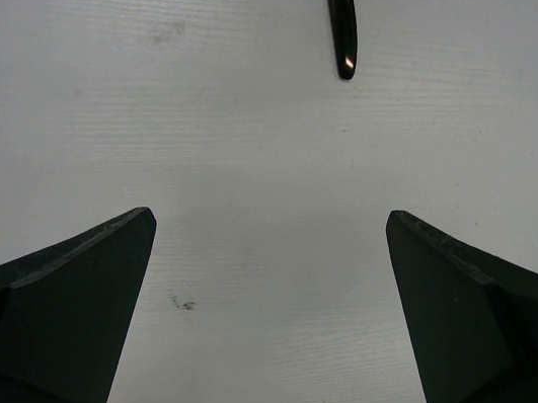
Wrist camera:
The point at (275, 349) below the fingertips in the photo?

Yes

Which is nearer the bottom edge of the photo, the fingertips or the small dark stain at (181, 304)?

The small dark stain at (181, 304)

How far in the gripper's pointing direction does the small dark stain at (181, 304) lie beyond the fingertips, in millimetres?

About 25 mm

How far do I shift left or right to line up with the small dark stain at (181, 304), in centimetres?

Left 6.9 cm

